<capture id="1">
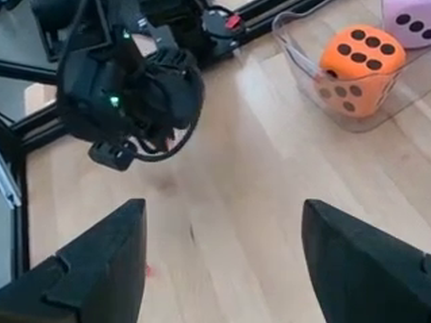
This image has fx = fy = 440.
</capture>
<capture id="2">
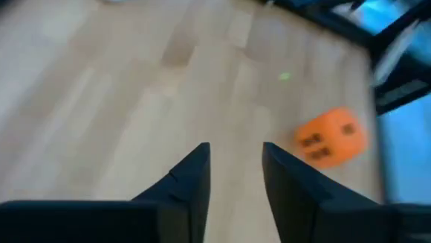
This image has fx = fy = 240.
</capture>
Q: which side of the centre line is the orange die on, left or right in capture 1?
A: Right.
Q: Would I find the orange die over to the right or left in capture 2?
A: Right.
